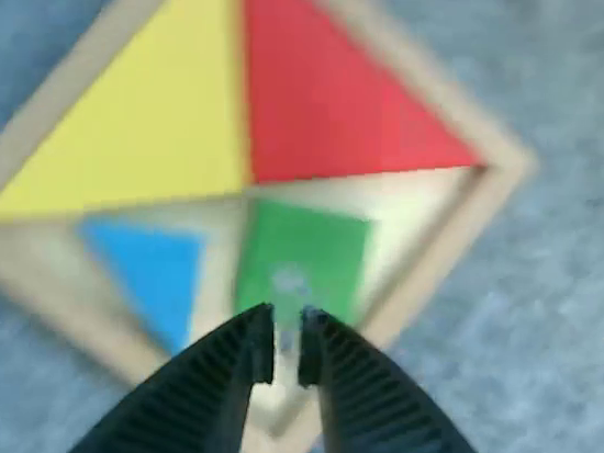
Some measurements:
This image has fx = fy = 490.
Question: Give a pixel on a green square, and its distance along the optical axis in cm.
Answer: (305, 252), 14.5 centimetres

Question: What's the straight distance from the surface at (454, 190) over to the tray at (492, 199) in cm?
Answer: 1.2 centimetres

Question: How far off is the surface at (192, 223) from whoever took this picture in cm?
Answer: 14.2 centimetres

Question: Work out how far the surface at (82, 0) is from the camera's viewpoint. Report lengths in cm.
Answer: 13.8 centimetres

